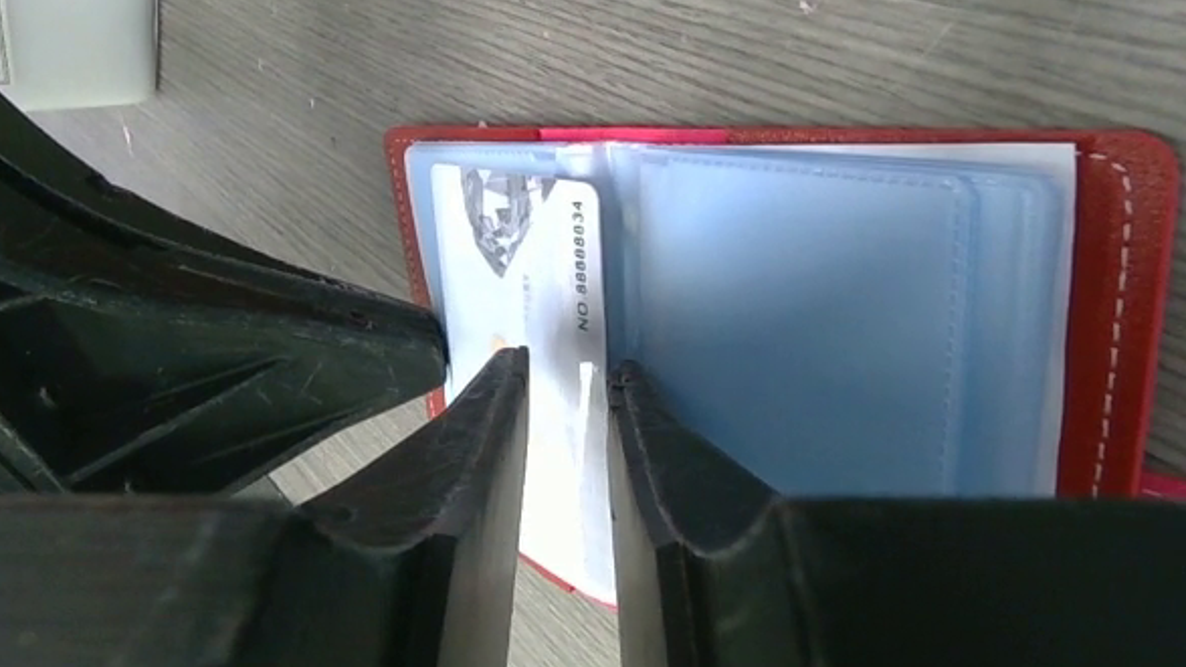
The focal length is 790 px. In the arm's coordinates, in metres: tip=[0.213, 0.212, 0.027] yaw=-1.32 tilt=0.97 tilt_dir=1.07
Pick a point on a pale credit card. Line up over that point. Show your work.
Pale credit card: at (520, 245)
Going straight down, the gripper lands at: (586, 362)
Gap right in the image ≈ -0.018 m
Gap up in the image ≈ 0.020 m
Image right, in the arm's axes = (cos(yaw), sin(yaw)) = (cos(-1.32), sin(-1.32)) = (0.248, -0.969)
Image up, in the arm's axes = (-sin(yaw), cos(yaw)) = (0.969, 0.248)
Move = gap right * image right + gap up * image up = -0.018 * (0.248, -0.969) + 0.020 * (0.969, 0.248) = (0.015, 0.022) m
Goal = tip + move = (0.213, 0.212) + (0.015, 0.022) = (0.228, 0.234) m
Length of the move = sqrt(0.015^2 + 0.022^2) = 0.027 m
Lined up before the move (within 0.02 m)? 0.027 >= 0.02, so no
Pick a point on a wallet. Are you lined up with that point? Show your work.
Wallet: at (883, 314)
Going straight down, the gripper lands at: (586, 362)
Gap right in the image ≈ 0.056 m
Gap up in the image ≈ 0.023 m
Image right, in the arm's axes = (cos(yaw), sin(yaw)) = (cos(-1.32), sin(-1.32)) = (0.248, -0.969)
Image up, in the arm's axes = (-sin(yaw), cos(yaw)) = (0.969, 0.248)
Move = gap right * image right + gap up * image up = 0.056 * (0.248, -0.969) + 0.023 * (0.969, 0.248) = (0.036, -0.049) m
Goal = tip + move = (0.213, 0.212) + (0.036, -0.049) = (0.249, 0.163) m
Length of the move = sqrt(0.036^2 + (-0.049)^2) = 0.061 m
Lined up (within 0.02 m)? 0.061 >= 0.02, so no
